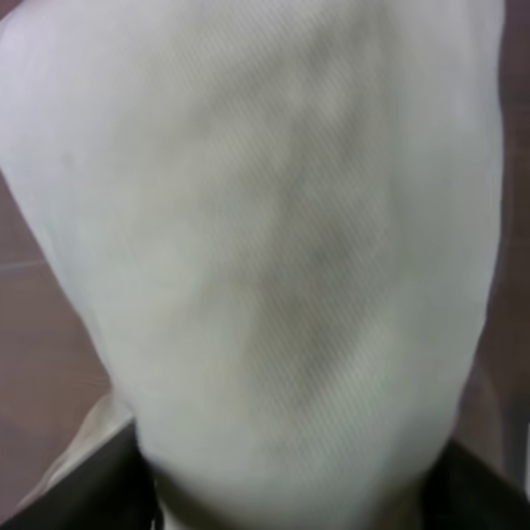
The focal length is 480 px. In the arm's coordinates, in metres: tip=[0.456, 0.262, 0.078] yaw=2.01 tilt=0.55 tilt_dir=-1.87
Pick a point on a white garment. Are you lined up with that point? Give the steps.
White garment: pixel (245, 142)
Spot straight below the gripper: (290, 438)
Gap right in the image ≈ 0.005 m, ignoring height (the point only appears left of the landing spot because of the viewpoint)
Gap up in the image ≈ 0.053 m
Image right, in the arm's axes = (cos(yaw), sin(yaw)) = (cos(2.01), sin(2.01)) = (-0.425, 0.905)
Image up, in the arm's axes = (-sin(yaw), cos(yaw)) = (-0.905, -0.425)
Move = gap right · image right + gap up · image up = 0.005 · (-0.425, 0.905) + 0.053 · (-0.905, -0.425) = (-0.050, -0.018) m
Target = tip + move = (0.456, 0.262) + (-0.050, -0.018) = (0.406, 0.244) m
Length of the move = √((-0.050)² + (-0.018)²) = 0.053 m
Lined up (within 0.02 m)? 0.053 ≥ 0.02, so no
